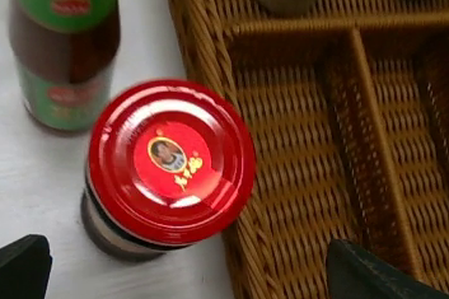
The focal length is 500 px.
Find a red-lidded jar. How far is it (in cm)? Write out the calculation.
Pixel: (171, 153)
Endpoints: (86, 162), (253, 181)
Size in the image = √((253 - 86)² + (181 - 162)²) = 168 px
Physical size ≈ 6.5 cm
Distance = focal length × physical size / size in the image = 500 × 6.5 / 168 = 19.3 cm
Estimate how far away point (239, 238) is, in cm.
27.4
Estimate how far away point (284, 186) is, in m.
0.341
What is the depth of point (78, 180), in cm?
31.3
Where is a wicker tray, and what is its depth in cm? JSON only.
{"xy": [358, 96], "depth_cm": 32.4}
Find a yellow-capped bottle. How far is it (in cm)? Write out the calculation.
Pixel: (64, 19)
Endpoints: (12, 7), (117, 7)
Size in the image = 117 - 12 = 105 px
Physical size ≈ 4.2 cm
Distance = focal length × physical size / size in the image = 500 × 4.2 / 105 = 20.0 cm
